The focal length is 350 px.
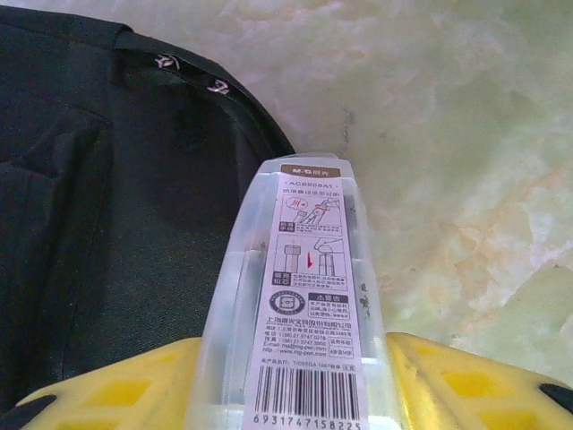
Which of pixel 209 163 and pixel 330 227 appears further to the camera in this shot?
pixel 209 163

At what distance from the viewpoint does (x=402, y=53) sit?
0.209 m

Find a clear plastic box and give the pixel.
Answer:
[300,296]

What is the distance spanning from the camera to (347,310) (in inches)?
3.38

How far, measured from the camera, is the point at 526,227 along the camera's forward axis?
7.09 inches

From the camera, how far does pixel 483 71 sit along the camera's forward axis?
192 mm

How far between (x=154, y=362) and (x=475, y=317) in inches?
6.79

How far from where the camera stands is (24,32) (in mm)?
236

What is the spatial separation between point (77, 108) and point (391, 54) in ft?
0.653

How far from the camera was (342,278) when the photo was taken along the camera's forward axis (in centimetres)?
9.4

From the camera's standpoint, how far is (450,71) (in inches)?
7.82

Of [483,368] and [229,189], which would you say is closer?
[483,368]

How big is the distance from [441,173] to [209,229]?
0.134 meters

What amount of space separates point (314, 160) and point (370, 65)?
10.9 centimetres

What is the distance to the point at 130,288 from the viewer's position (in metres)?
0.199

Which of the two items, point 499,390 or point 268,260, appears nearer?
point 499,390

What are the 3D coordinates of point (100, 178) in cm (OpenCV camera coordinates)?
(-11.3, -2.2, 20.7)

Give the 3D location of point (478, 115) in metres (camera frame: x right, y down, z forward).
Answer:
(0.105, -0.056, 0.192)
